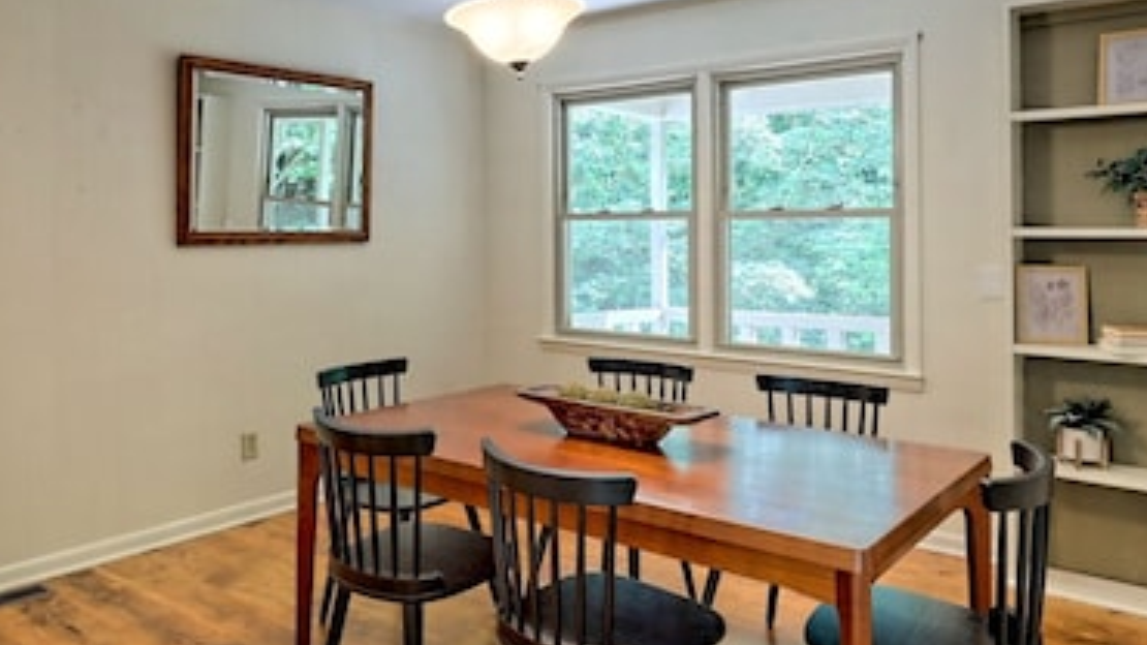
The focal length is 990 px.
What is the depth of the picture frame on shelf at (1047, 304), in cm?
361.9
